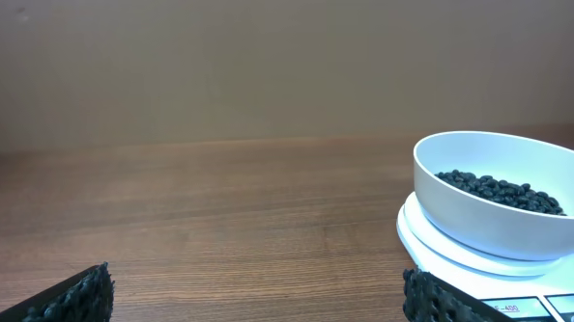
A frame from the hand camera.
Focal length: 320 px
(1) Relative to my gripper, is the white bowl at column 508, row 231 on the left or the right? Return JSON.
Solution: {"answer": "right"}
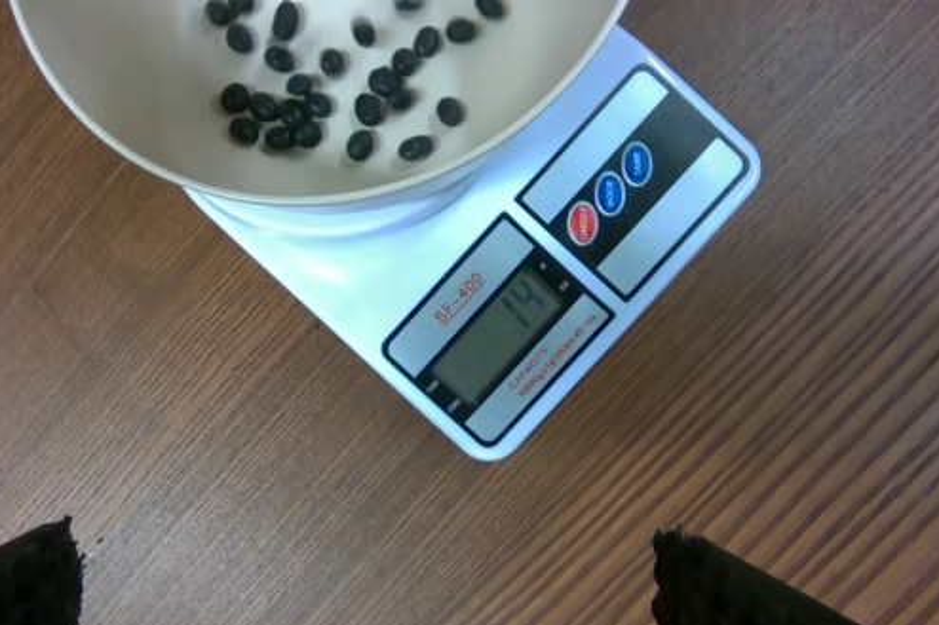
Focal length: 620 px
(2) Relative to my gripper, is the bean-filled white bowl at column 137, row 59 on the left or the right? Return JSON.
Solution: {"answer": "left"}
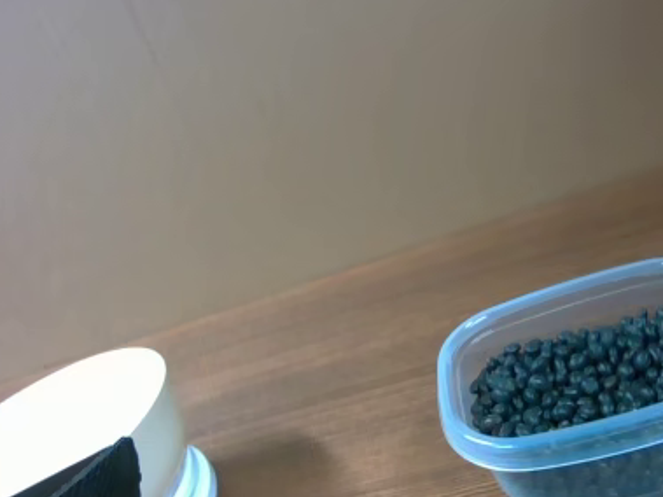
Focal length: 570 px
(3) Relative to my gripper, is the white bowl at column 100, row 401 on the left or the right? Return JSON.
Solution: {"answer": "left"}
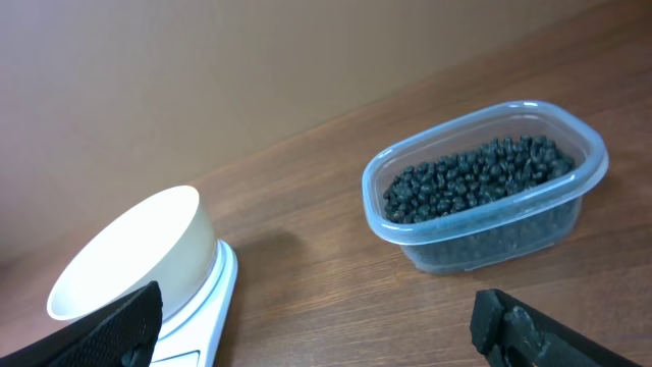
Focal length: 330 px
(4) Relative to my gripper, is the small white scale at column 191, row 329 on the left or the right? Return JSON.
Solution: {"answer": "left"}
